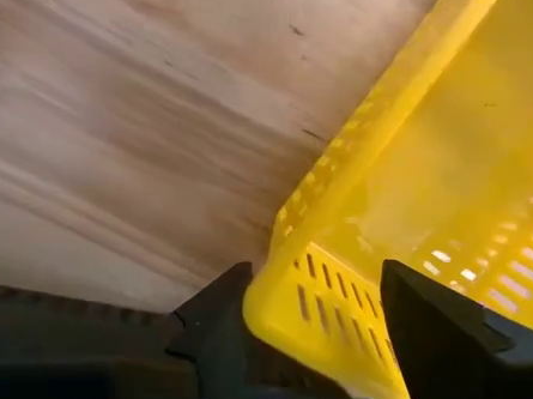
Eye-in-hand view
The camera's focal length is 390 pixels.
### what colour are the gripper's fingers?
black or very dark grey

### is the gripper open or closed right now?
it's open, with its fingers apart on either side of something.

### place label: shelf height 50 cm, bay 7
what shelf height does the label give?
the label gives a shelf height of 50 cm.

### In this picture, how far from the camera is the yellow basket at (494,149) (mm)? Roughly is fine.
Its depth is about 145 millimeters.

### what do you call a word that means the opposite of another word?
an antonym

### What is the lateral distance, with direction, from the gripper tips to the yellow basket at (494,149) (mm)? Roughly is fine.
68 millimeters to the right, approximately.

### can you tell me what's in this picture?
a robot gripper's dark fingers are around the edge of a yellow plastic basket with slots in it, on a light wooden surface.

